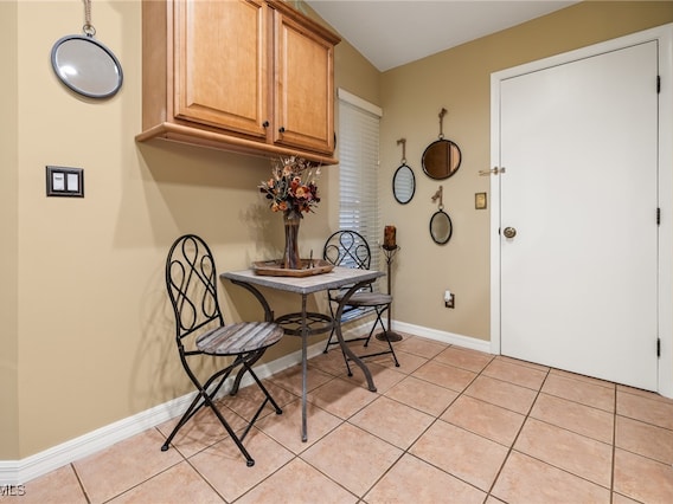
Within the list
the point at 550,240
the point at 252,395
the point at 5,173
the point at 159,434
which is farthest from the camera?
the point at 550,240

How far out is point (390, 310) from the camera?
318 centimetres

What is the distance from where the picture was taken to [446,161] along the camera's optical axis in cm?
293

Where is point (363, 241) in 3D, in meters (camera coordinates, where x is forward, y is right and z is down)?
(3.18, 0.25, -0.10)

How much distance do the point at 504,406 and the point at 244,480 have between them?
1.51m

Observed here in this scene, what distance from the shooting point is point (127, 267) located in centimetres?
163

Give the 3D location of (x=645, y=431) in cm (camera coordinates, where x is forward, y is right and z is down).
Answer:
(179, 159, 93)

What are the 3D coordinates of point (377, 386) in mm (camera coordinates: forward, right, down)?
(2221, 265, 890)

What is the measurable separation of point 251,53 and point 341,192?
1419mm

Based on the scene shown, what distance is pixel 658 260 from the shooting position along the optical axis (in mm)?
2152

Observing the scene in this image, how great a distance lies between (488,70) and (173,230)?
2653mm

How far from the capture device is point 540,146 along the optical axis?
250 cm

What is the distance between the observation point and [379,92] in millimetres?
3349

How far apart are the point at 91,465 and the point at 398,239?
2744 millimetres

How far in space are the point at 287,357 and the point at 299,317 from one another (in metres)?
0.37

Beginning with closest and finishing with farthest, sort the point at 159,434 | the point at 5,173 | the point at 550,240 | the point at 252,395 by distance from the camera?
the point at 5,173
the point at 159,434
the point at 252,395
the point at 550,240

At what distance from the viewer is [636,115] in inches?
86.0

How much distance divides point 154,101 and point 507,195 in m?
2.47

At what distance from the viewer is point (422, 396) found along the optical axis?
2096 millimetres

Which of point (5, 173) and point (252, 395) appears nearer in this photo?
point (5, 173)

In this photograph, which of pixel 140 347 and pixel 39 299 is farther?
pixel 140 347

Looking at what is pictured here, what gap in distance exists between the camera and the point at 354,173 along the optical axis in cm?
312

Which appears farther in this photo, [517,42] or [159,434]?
[517,42]
